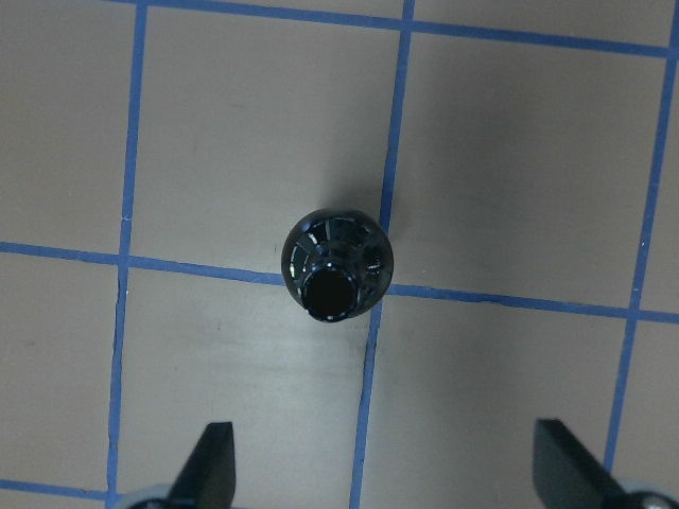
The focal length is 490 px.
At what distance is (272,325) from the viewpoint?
0.467 m

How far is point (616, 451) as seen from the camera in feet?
1.558

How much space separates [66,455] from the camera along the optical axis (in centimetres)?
48.3

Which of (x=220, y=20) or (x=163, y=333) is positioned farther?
(x=163, y=333)

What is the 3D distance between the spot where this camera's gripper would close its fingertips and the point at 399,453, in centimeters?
34.8

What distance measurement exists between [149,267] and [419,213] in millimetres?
259

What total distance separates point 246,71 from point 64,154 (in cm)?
18.6

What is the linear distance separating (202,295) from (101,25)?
10.28 inches

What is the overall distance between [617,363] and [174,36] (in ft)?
1.681

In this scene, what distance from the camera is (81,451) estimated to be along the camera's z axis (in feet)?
1.582

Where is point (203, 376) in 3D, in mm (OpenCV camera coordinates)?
(-136, 119, 473)

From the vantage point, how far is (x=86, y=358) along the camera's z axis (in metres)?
0.473

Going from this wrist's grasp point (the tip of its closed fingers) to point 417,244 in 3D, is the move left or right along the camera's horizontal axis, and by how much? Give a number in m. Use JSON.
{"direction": "right", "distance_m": 0.057}

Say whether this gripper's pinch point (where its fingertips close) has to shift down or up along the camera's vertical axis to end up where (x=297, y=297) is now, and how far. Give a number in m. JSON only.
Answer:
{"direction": "up", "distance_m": 0.031}

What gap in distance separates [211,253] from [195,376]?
0.121 m

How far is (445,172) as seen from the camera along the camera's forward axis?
1.480ft

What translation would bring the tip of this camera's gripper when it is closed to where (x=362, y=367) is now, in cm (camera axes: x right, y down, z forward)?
(0.6, 5.1, 31.0)

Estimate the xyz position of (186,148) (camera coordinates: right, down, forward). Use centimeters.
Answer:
(-14.5, -9.6, 45.2)

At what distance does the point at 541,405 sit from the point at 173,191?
40.4cm

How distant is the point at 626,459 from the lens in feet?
1.561

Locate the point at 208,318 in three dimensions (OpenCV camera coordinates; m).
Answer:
(-0.129, 0.062, 0.467)

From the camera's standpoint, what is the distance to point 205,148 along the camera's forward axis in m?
0.452

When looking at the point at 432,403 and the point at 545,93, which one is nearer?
the point at 545,93

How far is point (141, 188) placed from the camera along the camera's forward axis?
0.456m

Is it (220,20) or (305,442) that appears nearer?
(220,20)
